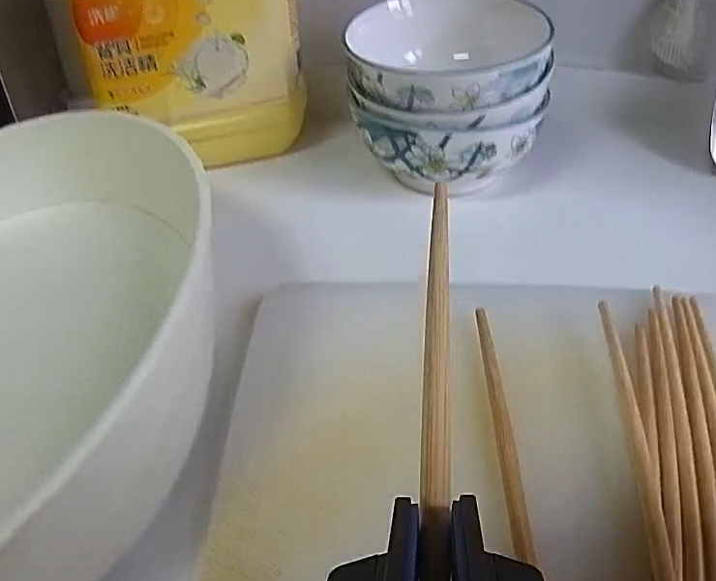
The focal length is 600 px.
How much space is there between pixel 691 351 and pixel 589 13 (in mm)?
275

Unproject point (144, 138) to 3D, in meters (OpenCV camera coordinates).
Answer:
(-0.110, -0.079, 0.284)

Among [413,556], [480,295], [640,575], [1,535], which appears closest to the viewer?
[413,556]

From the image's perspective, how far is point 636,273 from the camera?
29.6 centimetres

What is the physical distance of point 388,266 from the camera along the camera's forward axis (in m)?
0.309

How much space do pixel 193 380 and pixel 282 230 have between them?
0.148 metres

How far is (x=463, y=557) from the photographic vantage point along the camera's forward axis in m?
0.091

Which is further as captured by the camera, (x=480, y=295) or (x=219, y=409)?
(x=480, y=295)

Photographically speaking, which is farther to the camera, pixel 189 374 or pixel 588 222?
pixel 588 222

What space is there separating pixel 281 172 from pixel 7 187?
0.181 m

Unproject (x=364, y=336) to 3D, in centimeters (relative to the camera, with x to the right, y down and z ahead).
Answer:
(0.3, 2.0, 25.8)

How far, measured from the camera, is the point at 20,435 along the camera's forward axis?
0.724ft

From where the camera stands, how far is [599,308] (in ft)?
0.841

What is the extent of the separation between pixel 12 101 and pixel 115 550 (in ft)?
1.067

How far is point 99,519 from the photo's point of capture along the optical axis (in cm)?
16.3

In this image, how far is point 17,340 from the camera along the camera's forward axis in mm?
260

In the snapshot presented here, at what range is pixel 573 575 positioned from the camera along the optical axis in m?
0.173

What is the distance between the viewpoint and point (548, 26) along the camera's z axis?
29.3cm

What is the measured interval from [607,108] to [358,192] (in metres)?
0.214

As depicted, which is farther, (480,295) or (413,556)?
(480,295)

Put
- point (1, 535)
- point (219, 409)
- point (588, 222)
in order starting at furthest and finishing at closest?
point (588, 222)
point (219, 409)
point (1, 535)

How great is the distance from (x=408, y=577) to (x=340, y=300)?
7.61 inches

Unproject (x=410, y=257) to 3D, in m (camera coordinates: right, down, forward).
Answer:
(0.028, -0.018, 0.314)
